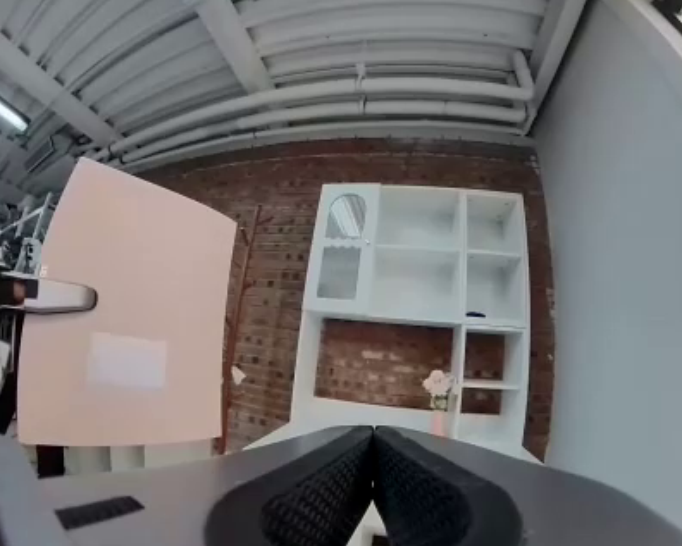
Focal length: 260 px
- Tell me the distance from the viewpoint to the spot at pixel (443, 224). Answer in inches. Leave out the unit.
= 53.7
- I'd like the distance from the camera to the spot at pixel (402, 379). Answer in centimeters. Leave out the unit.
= 126.2
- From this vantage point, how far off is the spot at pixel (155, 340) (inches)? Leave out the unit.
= 10.7
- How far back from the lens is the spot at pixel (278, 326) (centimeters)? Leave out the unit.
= 152.0
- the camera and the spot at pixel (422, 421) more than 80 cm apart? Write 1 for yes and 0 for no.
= 1
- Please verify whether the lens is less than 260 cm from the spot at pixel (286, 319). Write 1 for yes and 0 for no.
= 1
